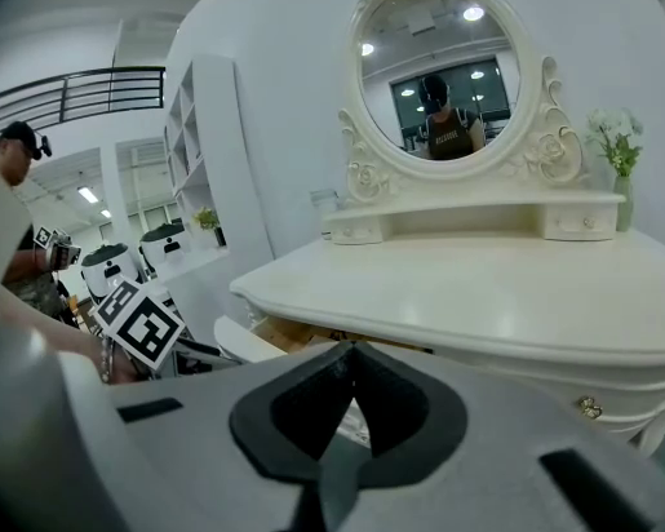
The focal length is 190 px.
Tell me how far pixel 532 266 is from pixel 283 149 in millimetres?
949

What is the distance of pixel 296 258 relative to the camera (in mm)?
570

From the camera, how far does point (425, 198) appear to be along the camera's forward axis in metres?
0.48

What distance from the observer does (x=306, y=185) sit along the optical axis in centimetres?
78.2

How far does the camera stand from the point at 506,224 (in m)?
0.36

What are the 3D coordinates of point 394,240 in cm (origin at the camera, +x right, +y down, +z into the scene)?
(16.8, -6.7, 50.5)

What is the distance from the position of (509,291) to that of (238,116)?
1349 millimetres

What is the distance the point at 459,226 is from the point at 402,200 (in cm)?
17.9

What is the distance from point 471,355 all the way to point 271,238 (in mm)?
1106

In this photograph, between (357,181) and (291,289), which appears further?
(357,181)

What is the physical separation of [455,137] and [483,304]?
1.524 ft

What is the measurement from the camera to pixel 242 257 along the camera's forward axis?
101.6 cm

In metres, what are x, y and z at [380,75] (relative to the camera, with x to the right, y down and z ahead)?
(0.132, -0.581, 0.420)

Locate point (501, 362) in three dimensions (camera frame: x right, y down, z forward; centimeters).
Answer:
(16.4, 10.2, 14.4)

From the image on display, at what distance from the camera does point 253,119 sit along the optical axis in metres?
0.83

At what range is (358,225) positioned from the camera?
1.701ft

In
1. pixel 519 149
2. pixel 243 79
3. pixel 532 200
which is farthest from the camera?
pixel 243 79

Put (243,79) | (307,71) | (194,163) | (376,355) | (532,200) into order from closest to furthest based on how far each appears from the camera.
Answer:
(376,355) → (532,200) → (307,71) → (243,79) → (194,163)

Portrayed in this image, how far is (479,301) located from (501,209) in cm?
32.1

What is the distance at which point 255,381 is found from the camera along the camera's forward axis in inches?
2.81

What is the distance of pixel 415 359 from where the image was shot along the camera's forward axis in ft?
0.28

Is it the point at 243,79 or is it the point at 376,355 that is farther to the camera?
the point at 243,79

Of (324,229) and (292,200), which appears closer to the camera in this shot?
(324,229)
